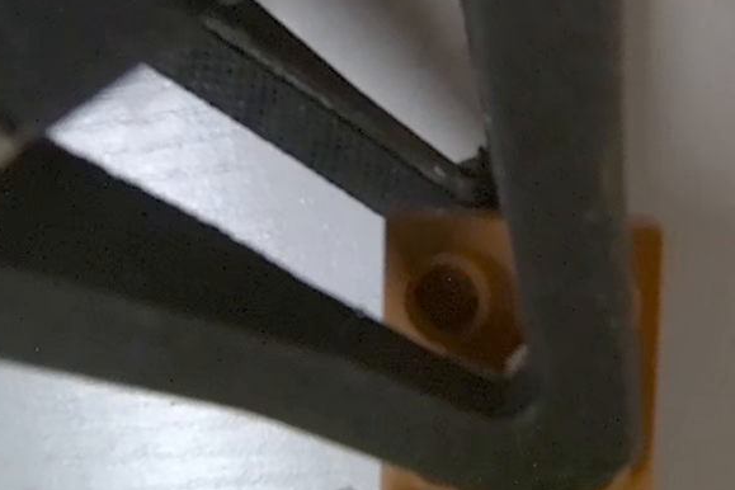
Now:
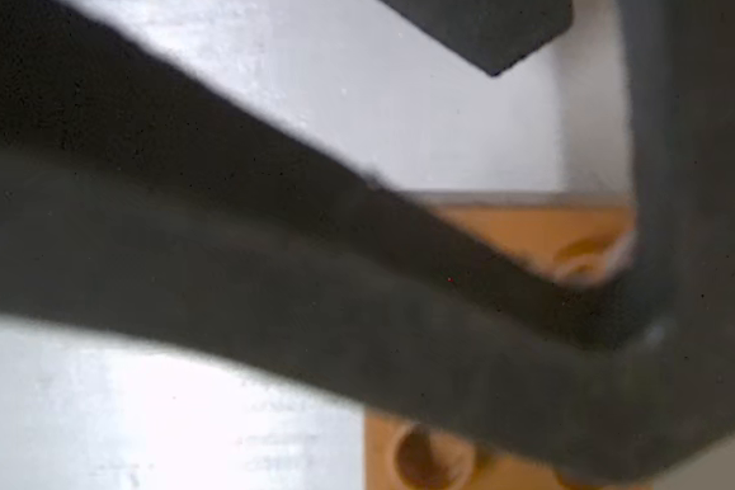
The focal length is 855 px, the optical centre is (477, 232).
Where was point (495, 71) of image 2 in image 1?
moved
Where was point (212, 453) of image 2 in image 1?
out of view
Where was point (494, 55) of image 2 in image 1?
moved
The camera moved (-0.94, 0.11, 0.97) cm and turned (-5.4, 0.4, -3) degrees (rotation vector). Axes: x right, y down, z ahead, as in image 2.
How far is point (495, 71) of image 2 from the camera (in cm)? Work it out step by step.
Match in image 1: it moved, so can't triangulate
Depth ≈ 11.7 cm
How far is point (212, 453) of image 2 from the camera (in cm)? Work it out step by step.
Match in image 1: out of view, so can't triangulate
Depth ≈ 14.6 cm
